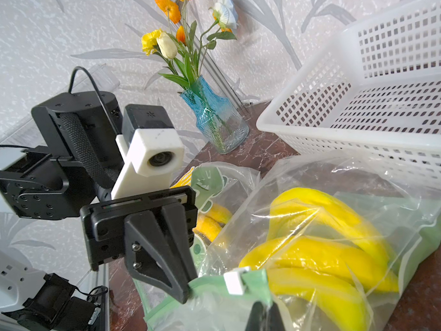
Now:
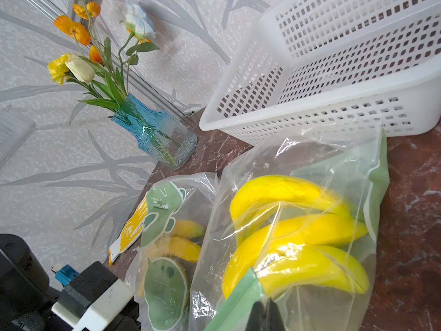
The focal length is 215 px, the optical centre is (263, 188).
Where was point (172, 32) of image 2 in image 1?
[252, 26]
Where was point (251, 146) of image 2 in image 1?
[298, 154]
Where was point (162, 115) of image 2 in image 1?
[224, 101]
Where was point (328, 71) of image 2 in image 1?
[400, 100]
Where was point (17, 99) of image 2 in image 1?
[111, 58]
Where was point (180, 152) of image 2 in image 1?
[230, 139]
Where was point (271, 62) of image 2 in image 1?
[341, 76]
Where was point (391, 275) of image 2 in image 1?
out of view
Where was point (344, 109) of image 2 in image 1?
[408, 153]
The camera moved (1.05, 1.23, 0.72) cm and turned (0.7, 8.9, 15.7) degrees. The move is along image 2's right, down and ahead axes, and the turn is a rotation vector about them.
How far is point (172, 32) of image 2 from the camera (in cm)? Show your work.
Same point in image 1: (252, 26)
Lens distortion: small, but non-square pixels can throw off triangulation
Depth ≈ 58.2 cm
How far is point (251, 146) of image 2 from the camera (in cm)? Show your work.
Same point in image 1: (298, 154)
Lens distortion: small
With the camera's turn undone = (298, 154) rotated by (-0.7, -8.9, -15.7) degrees = (255, 153)
Parallax in y = 153 − 146 = 7 px, too small to triangulate
Depth ≈ 42.9 cm
